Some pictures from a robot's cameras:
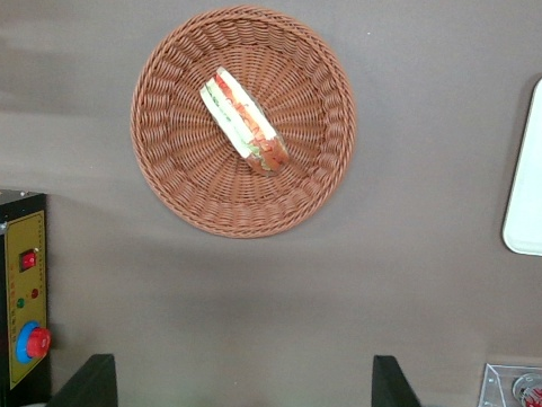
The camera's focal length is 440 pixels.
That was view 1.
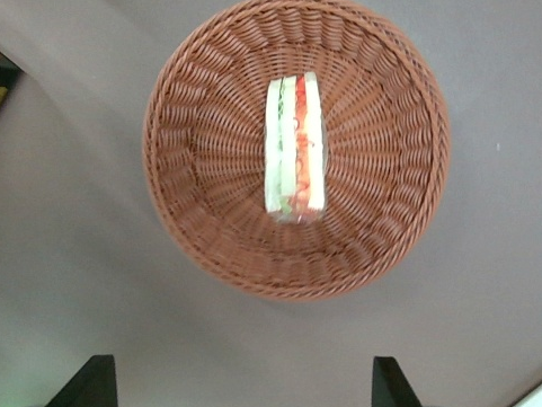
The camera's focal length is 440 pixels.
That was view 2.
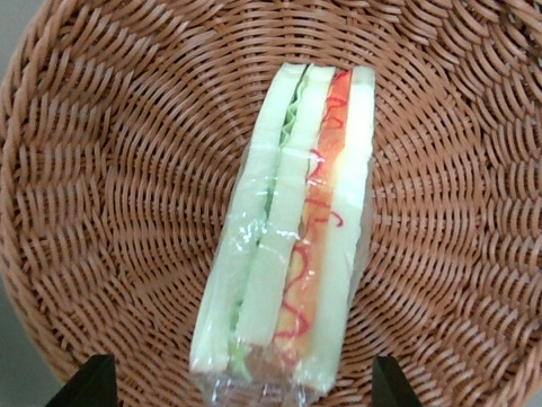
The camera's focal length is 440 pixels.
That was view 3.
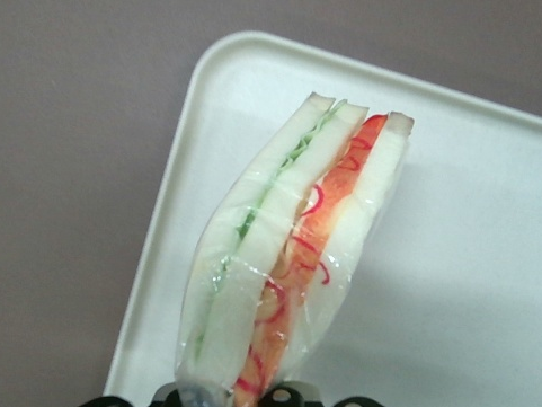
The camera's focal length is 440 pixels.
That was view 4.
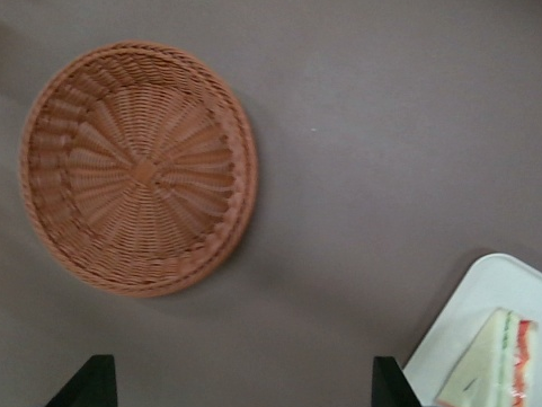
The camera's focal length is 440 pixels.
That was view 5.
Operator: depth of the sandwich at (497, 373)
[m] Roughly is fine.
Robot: 0.44 m
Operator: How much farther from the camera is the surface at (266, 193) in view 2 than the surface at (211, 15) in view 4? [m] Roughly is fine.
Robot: 0.10 m
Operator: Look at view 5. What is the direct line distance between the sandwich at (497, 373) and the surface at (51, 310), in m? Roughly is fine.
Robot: 0.56 m
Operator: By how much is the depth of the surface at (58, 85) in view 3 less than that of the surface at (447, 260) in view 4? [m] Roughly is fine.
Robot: 0.03 m
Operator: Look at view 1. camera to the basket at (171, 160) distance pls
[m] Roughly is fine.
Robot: 0.62 m
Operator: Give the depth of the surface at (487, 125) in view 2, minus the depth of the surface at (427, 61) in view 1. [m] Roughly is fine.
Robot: -0.16 m
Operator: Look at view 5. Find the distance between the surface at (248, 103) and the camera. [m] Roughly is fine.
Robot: 0.54 m
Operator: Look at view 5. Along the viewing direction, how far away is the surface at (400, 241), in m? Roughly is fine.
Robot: 0.52 m
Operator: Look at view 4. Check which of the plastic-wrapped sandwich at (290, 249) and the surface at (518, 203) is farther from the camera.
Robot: the surface at (518, 203)
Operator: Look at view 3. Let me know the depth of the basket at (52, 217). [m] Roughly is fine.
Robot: 0.24 m
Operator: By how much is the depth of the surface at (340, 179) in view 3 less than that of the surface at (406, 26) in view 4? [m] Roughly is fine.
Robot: 0.08 m
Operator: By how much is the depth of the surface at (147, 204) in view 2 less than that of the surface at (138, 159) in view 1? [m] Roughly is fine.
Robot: 0.08 m
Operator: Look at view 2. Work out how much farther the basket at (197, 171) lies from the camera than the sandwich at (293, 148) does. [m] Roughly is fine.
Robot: 0.10 m
